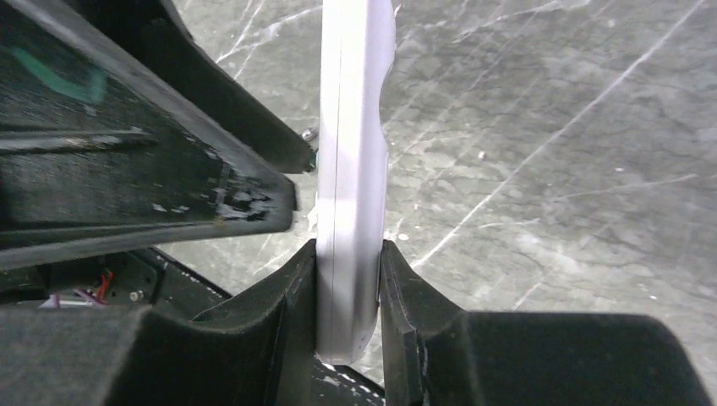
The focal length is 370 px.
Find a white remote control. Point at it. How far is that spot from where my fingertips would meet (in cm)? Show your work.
Where the fingertips would meet: pixel (350, 247), depth ≈ 14.9 cm
White remote control: pixel (359, 23), depth ≈ 10.3 cm
Forward = object depth - fingertip depth = 10.3 - 14.9 = -4.6 cm
Right of the fingertips ≈ 0.4 cm
Down from the fingertips ≈ -6.9 cm
Distance = sqrt(forward^2 + right^2 + down^2) = sqrt((-4.6)^2 + 0.4^2 + (-6.9)^2) = 8.3 cm
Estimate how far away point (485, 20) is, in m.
0.294
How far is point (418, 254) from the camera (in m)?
0.317
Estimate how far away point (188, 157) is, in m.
0.085
